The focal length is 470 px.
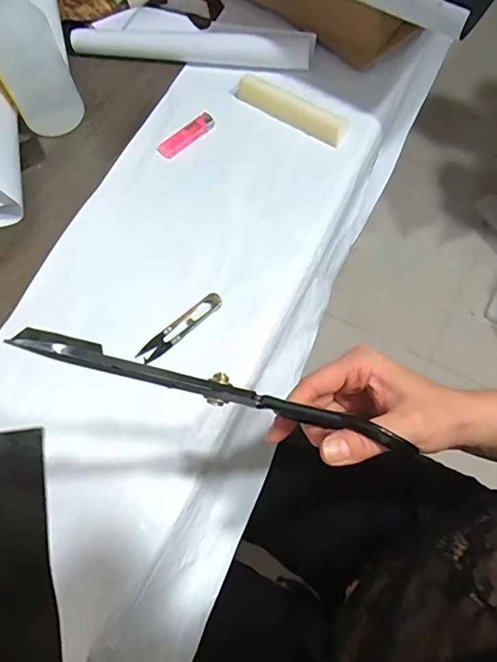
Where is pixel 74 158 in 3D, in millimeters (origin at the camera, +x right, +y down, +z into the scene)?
(-218, -216, 591)

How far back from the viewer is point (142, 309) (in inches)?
19.77

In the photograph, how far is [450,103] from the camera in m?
1.537

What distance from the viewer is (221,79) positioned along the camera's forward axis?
626 millimetres

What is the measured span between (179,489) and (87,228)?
30.5cm

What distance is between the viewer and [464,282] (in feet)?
4.366

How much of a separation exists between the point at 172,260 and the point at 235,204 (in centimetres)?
9.9

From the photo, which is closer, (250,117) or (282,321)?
(282,321)

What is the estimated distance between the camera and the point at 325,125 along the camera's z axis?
0.568m

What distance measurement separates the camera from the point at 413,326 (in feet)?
4.205

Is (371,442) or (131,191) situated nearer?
(371,442)

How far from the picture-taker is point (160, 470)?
1.417ft

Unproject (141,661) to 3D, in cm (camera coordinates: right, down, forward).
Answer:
(-9.4, 29.2, 41.6)

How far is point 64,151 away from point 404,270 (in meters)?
0.999

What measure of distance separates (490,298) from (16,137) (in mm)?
1219

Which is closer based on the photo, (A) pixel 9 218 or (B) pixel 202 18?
(A) pixel 9 218

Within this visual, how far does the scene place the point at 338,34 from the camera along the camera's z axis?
61.4 centimetres

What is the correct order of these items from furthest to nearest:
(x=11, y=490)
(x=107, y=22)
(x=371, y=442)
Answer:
(x=107, y=22) > (x=371, y=442) > (x=11, y=490)

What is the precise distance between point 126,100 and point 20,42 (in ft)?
0.474

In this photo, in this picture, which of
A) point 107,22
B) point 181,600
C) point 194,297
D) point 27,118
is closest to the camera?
point 181,600

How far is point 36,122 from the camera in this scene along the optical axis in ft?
1.912

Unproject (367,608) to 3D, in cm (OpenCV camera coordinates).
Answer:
(9.6, 22.3, 37.9)

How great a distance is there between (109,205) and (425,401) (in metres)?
0.416
